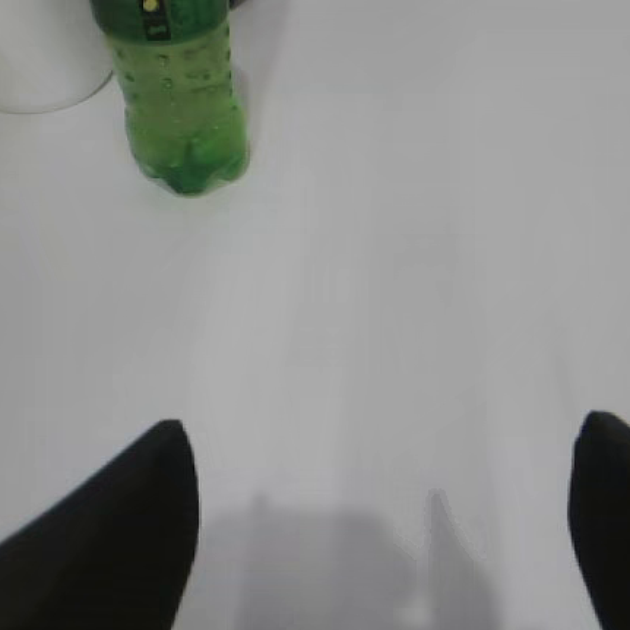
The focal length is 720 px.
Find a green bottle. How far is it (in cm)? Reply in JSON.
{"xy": [170, 44], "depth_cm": 28.3}
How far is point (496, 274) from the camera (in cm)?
34.0
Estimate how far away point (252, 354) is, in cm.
30.8
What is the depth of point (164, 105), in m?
0.31
